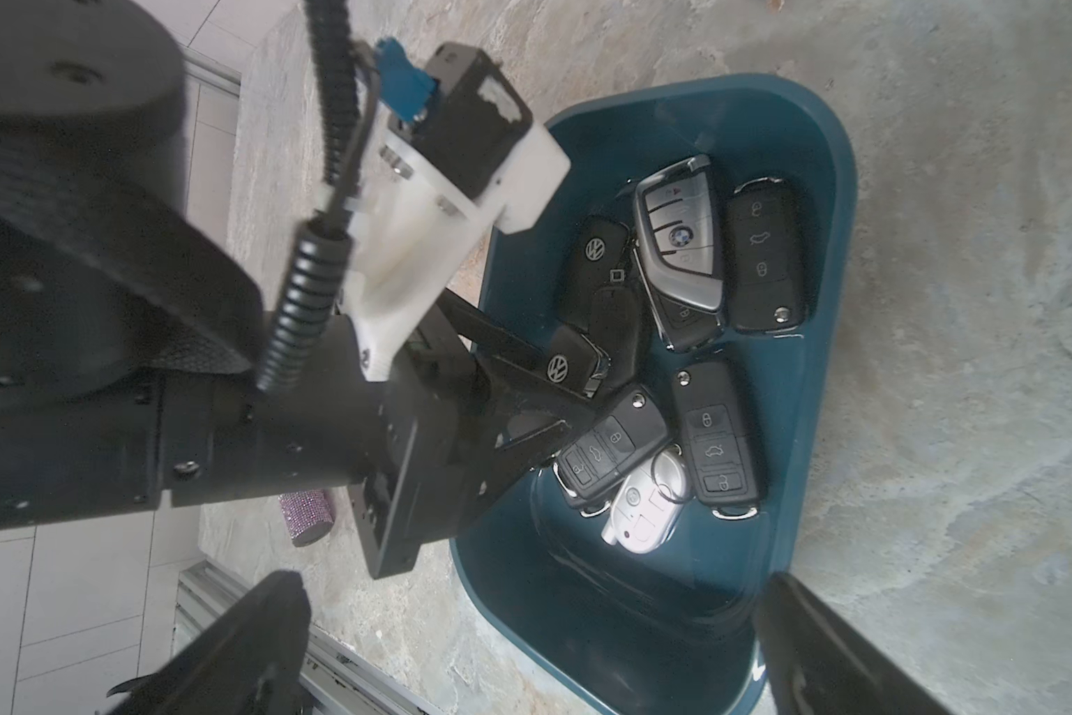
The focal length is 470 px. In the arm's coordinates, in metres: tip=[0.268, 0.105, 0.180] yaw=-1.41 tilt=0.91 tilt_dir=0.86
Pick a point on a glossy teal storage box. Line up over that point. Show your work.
Glossy teal storage box: pixel (637, 628)
Going straight down, the gripper lands at: (748, 498)
Offset right in the picture ≈ -0.059 m
Offset up in the picture ≈ -0.066 m
Picture right, in the arm's axes = (cos(yaw), sin(yaw)) = (cos(-1.41), sin(-1.41)) = (0.160, -0.987)
Picture up, in the arm's axes = (-sin(yaw), cos(yaw)) = (0.987, 0.160)
Move = offset right × picture right + offset up × picture up = -0.059 × (0.160, -0.987) + (-0.066) × (0.987, 0.160) = (-0.075, 0.048) m
Target = tip + move = (0.268, 0.105) + (-0.075, 0.048) = (0.193, 0.153) m
Length of the move = √((-0.075)² + 0.048²) = 0.089 m
Lined up before the move (within 0.02 m)? 0.089 ≥ 0.02, so no
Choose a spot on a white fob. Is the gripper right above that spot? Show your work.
White fob: pixel (646, 503)
Going straight down, the gripper lands at: (748, 498)
Offset right in the picture ≈ -0.052 m
Offset up in the picture ≈ -0.009 m
Picture right, in the arm's axes = (cos(yaw), sin(yaw)) = (cos(-1.41), sin(-1.41)) = (0.160, -0.987)
Picture up, in the arm's axes = (-sin(yaw), cos(yaw)) = (0.987, 0.160)
Move = offset right × picture right + offset up × picture up = -0.052 × (0.160, -0.987) + (-0.009) × (0.987, 0.160) = (-0.017, 0.050) m
Target = tip + move = (0.268, 0.105) + (-0.017, 0.050) = (0.251, 0.155) m
Length of the move = √((-0.017)² + 0.050²) = 0.053 m
Lined up (within 0.02 m)? 0.053 ≥ 0.02, so no
